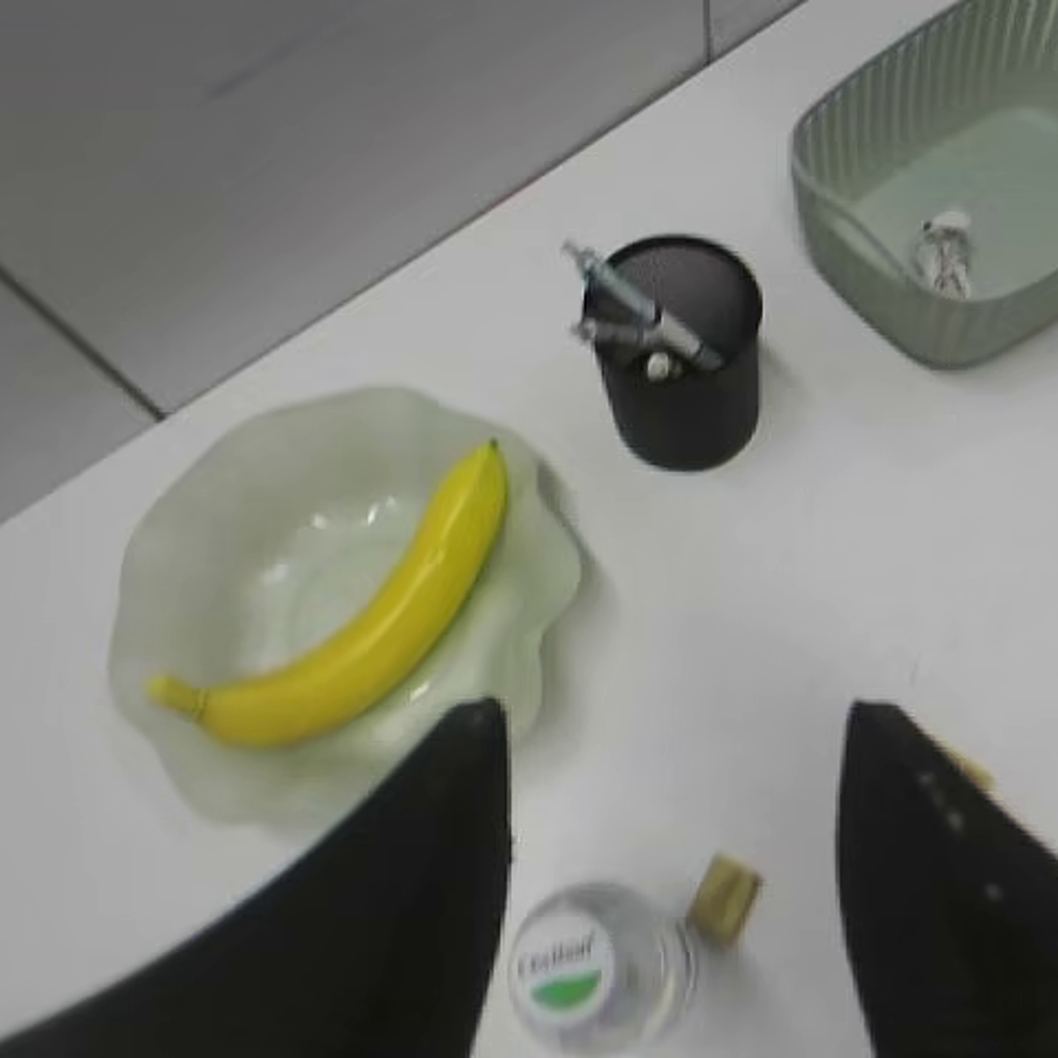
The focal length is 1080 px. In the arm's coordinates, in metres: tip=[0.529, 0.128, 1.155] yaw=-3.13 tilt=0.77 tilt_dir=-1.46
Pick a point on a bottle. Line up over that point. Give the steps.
Bottle: pixel (576, 970)
Where the gripper would land: (741, 909)
Error right in the image: about -0.044 m
Error up in the image: about -0.020 m
Image right, in the arm's axes = (cos(yaw), sin(yaw)) = (cos(-3.13), sin(-3.13)) = (-1.000, -0.012)
Image up, in the arm's axes = (-sin(yaw), cos(yaw)) = (0.012, -1.000)
Move = error right * image right + error up * image up = -0.044 * (-1.000, -0.012) + (-0.020) * (0.012, -1.000) = (0.044, 0.021) m
Goal = tip + move = (0.529, 0.128) + (0.044, 0.021) = (0.573, 0.149) m
Length of the move = sqrt(0.044^2 + 0.021^2) = 0.049 m
Lined up already (within 0.02 m)? 0.049 >= 0.02, so no
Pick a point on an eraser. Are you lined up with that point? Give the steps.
Eraser: pixel (719, 891)
Where the gripper would land: (741, 909)
Error right in the image: about -0.009 m
Error up in the image: about 0.007 m
Image right, in the arm's axes = (cos(yaw), sin(yaw)) = (cos(-3.13), sin(-3.13)) = (-1.000, -0.012)
Image up, in the arm's axes = (-sin(yaw), cos(yaw)) = (0.012, -1.000)
Move = error right * image right + error up * image up = -0.009 * (-1.000, -0.012) + 0.007 * (0.012, -1.000) = (0.009, -0.007) m
Goal = tip + move = (0.529, 0.128) + (0.009, -0.007) = (0.538, 0.121) m
Length of the move = sqrt(0.009^2 + (-0.007)^2) = 0.011 m
Lined up (within 0.02 m)? 0.011 < 0.02, so yes
